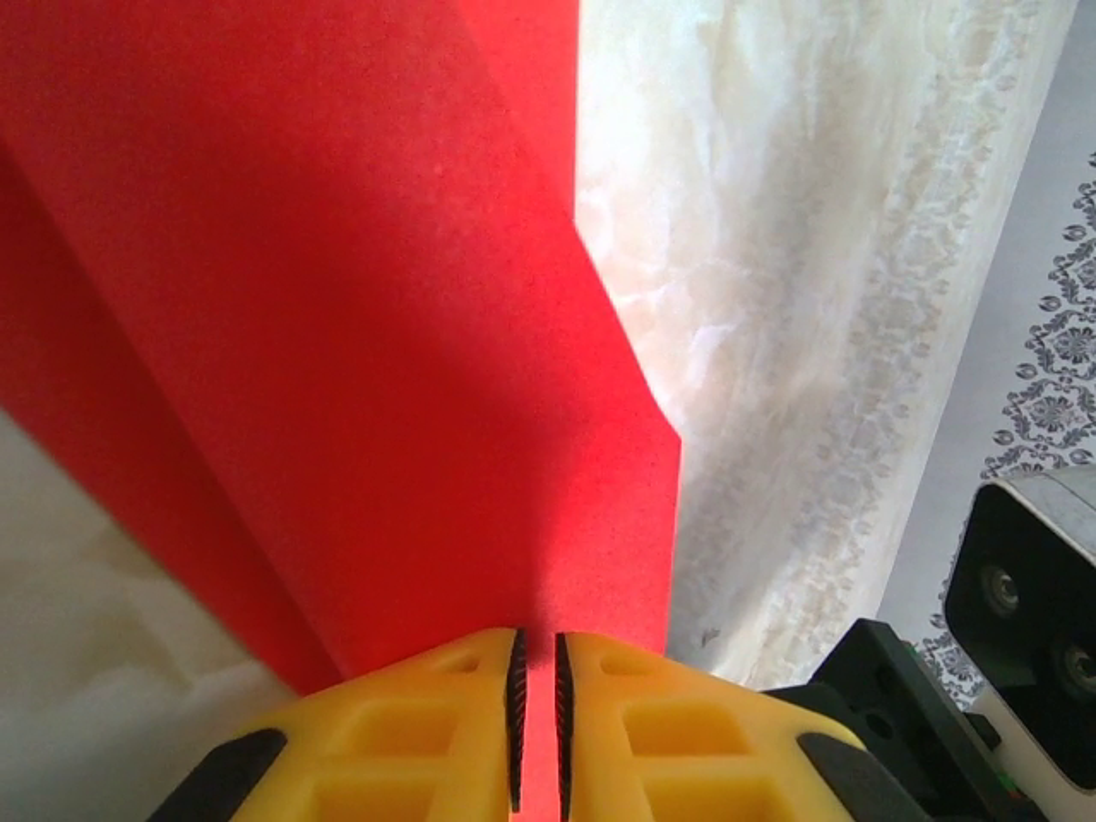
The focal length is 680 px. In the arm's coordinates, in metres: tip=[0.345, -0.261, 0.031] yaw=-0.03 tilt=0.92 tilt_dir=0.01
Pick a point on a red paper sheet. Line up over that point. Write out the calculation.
Red paper sheet: pixel (302, 201)
Going straight down, the gripper lands at: (513, 646)
Offset right in the picture: about -0.019 m
Offset up in the picture: about 0.061 m
Picture right, in the arm's axes = (cos(yaw), sin(yaw)) = (cos(-0.03), sin(-0.03)) = (1.000, -0.030)
Picture up, in the arm's axes = (-sin(yaw), cos(yaw)) = (0.030, 1.000)
Move = offset right * picture right + offset up * picture up = -0.019 * (1.000, -0.030) + 0.061 * (0.030, 1.000) = (-0.017, 0.062) m
Goal = tip + move = (0.345, -0.261) + (-0.017, 0.062) = (0.328, -0.199) m
Distance to move = sqrt((-0.017)^2 + 0.062^2) = 0.064 m
Lined up before the move (within 0.02 m)? 0.064 >= 0.02, so no
